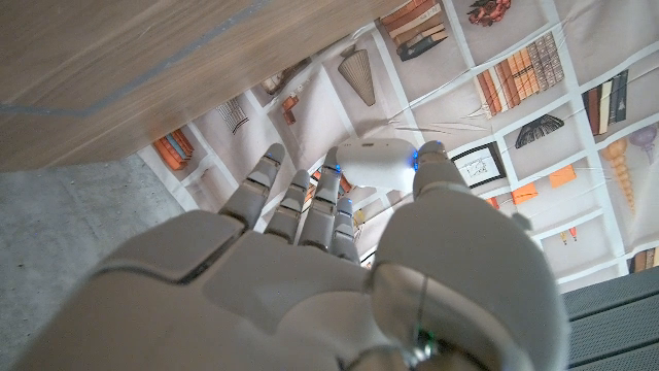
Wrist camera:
1. checking depth order, the surface at [559, 194] or the surface at [211, 92] nearer the camera?
A. the surface at [211, 92]
B. the surface at [559, 194]
A. the surface at [211, 92]
2. checking depth order, the surface at [124, 79] or the surface at [462, 64] nearer the camera?
A. the surface at [124, 79]
B. the surface at [462, 64]
A. the surface at [124, 79]
3. checking depth order, the surface at [88, 266] or the surface at [504, 137] nearer the camera?
A. the surface at [88, 266]
B. the surface at [504, 137]
A. the surface at [88, 266]
4. Depth of the surface at [337, 107] from the viewer?
A. 27.5 centimetres
B. 59.6 centimetres
B. 59.6 centimetres
5. Find the real distance, not the image one, between the surface at [124, 79] and the surface at [504, 137].
A. 40.6 centimetres
B. 11.4 centimetres
C. 76.6 centimetres
D. 21.5 centimetres
C. 76.6 centimetres
6. Quick check: how far is the surface at [88, 266] from the surface at [559, 194]?
A. 174.3 centimetres
B. 110.9 centimetres
B. 110.9 centimetres
